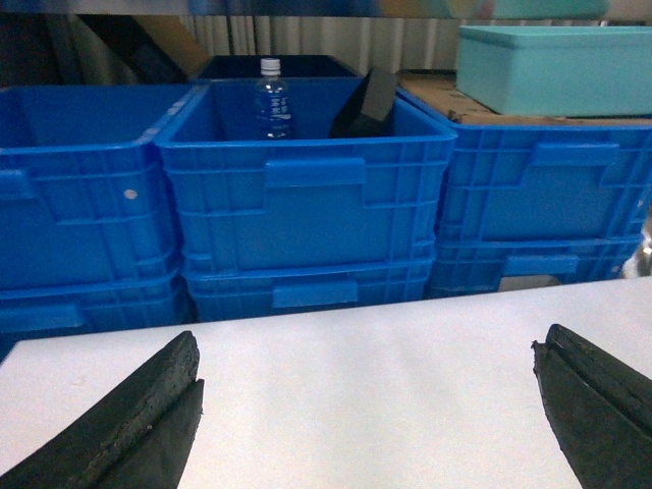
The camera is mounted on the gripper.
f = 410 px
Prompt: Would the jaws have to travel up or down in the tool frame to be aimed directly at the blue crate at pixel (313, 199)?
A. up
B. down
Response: B

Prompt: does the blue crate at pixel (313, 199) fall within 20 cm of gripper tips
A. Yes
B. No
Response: B

